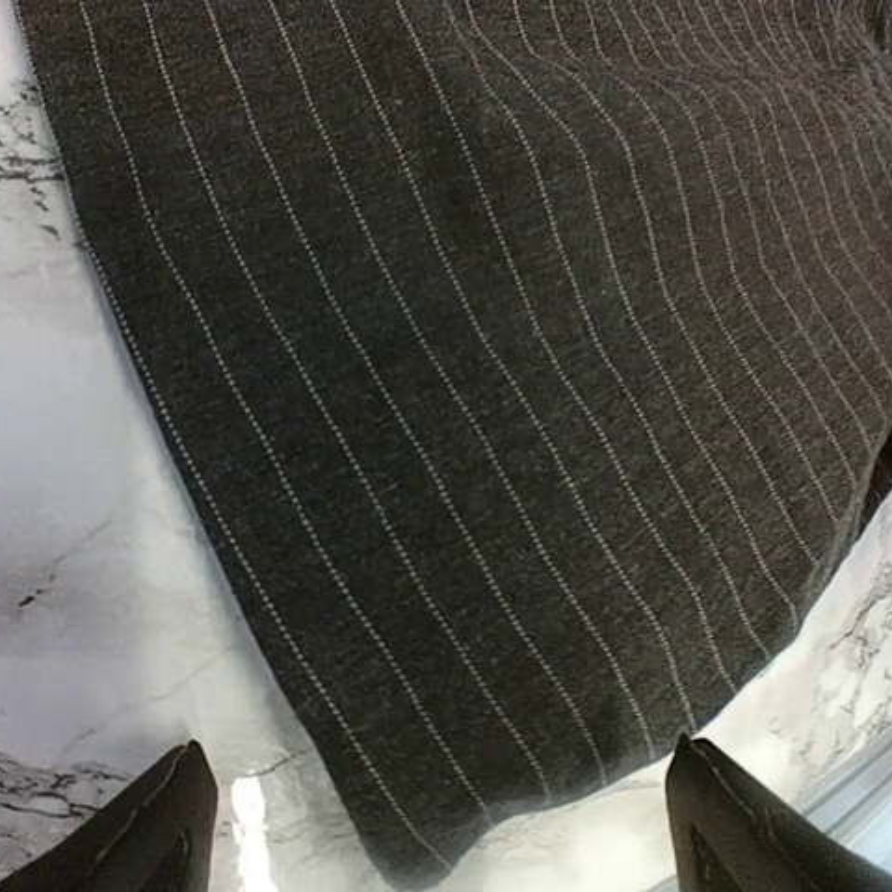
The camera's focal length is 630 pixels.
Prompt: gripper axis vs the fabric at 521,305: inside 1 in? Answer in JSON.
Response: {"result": false}

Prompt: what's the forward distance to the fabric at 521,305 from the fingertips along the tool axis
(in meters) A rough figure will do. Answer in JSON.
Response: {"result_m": 0.06}

